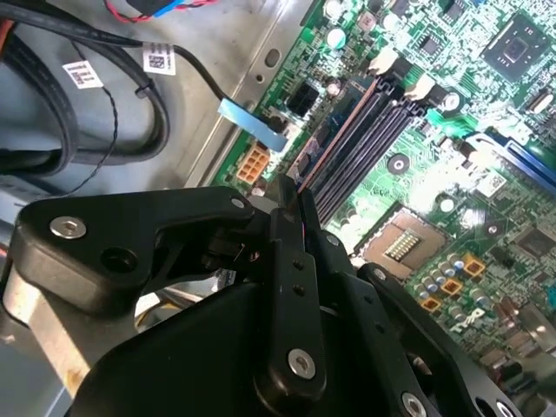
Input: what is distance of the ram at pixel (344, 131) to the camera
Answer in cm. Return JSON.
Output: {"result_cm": 16.7}
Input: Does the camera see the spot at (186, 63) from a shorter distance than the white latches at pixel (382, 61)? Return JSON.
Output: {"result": false}
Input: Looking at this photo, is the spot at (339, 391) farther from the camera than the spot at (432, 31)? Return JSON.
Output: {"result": false}
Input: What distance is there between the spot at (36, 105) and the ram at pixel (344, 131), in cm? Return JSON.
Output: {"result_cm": 16.5}
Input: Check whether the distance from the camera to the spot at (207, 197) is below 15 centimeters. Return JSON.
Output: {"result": true}
